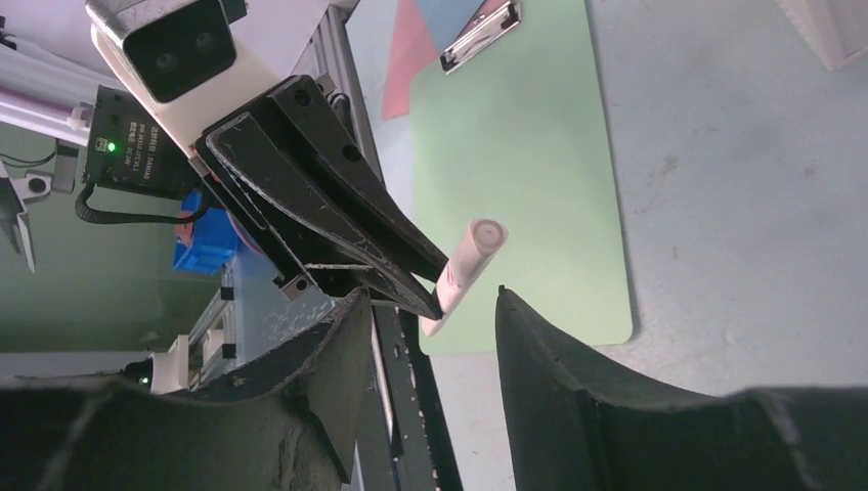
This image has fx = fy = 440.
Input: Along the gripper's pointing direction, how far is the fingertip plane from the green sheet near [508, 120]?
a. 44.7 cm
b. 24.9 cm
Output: b
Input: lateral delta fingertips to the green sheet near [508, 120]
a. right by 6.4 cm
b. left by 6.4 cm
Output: a
